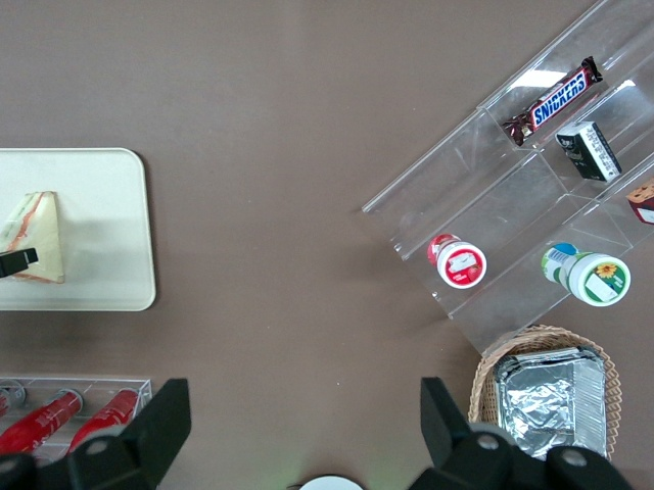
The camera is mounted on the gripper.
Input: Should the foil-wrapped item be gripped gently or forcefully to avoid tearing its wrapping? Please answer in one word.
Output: Gently
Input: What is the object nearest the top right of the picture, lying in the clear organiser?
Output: It is a chocolate bar in a dark brown wrapper with a blue and white label.
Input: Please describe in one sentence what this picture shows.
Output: The picture shows a brown-grey surface holding a white tray with a wedge of food, red bottles in a clear container, a clear divided organiser with packaged snacks and small containers, and a wicker basket with a foil-wrapped item, with dark gripper parts visible at the edges.
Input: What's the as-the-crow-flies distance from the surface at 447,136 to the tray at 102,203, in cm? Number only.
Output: 51.3
